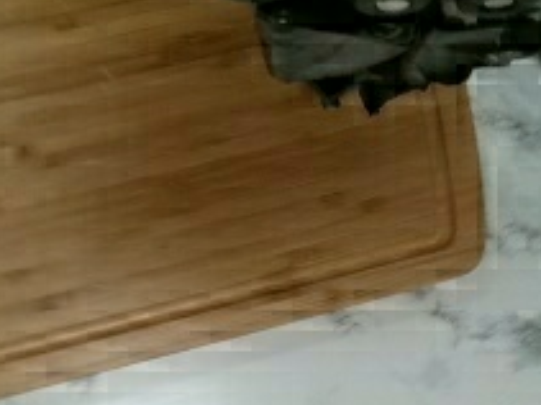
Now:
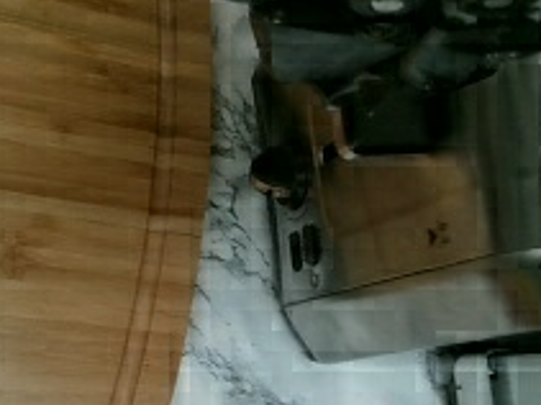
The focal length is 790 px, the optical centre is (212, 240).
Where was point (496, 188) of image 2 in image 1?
out of view
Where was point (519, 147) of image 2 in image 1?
out of view
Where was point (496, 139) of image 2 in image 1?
out of view
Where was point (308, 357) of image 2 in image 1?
out of view
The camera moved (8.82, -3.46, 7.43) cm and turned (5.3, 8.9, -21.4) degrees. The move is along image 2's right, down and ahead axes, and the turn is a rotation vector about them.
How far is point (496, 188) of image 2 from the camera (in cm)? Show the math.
Match in image 1: out of view, so can't triangulate
Depth ≈ 22.2 cm
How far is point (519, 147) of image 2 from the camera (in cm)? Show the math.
Match in image 1: out of view, so can't triangulate
Depth ≈ 21.8 cm
